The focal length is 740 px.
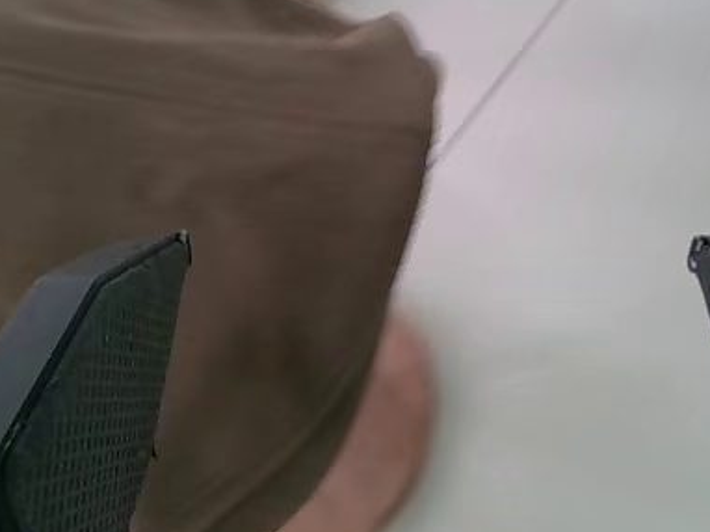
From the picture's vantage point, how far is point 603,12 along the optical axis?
16.94 inches

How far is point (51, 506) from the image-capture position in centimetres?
6.7

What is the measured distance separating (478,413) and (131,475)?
0.256 metres

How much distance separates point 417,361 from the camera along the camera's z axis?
1.116ft

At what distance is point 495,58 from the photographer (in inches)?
17.56

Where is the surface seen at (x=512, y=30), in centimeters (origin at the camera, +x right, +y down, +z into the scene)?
(10.0, -15.0, 45.4)

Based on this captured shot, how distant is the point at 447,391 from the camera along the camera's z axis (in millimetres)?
339

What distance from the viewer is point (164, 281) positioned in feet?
0.316

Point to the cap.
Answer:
(60, 179)

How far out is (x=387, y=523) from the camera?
316 millimetres

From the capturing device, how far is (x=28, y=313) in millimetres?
75

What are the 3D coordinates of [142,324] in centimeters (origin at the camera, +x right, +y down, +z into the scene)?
(-2.5, 0.7, 8.9)
